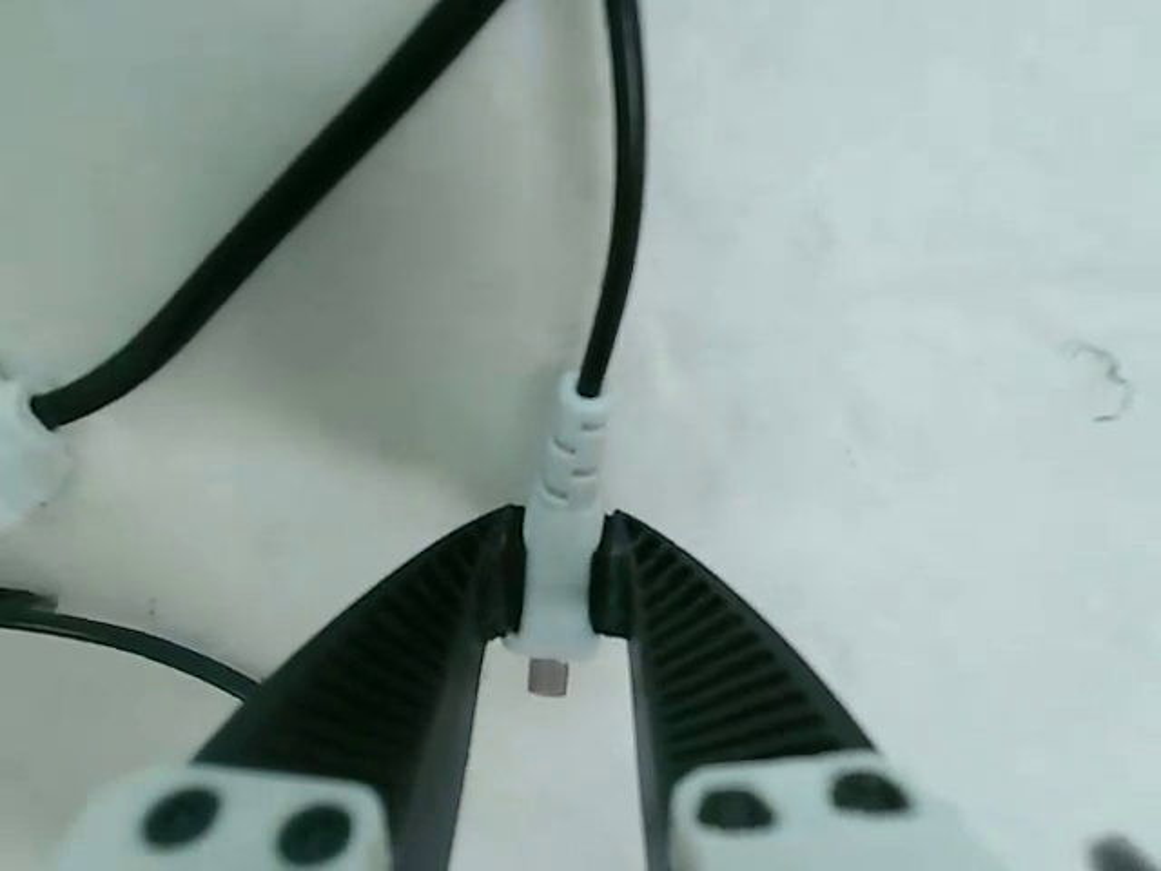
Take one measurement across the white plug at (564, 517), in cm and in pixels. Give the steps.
Actual size ≈ 1.2 cm
Edges: (527, 512), (602, 524)
Size in the image = √((602 − 527)² + (524 − 512)²) = 76 px
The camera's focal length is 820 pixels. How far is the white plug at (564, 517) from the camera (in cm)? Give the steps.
Distance from the camera = focal length × actual size / size in the image = 820 × 1.2 / 76 = 12.9 cm
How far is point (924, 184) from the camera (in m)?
0.099
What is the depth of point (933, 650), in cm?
15.3
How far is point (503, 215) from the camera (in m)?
0.104
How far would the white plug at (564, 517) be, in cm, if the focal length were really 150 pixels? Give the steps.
Distance from the camera = focal length × actual size / size in the image = 150 × 1.2 / 76 = 2.4 cm
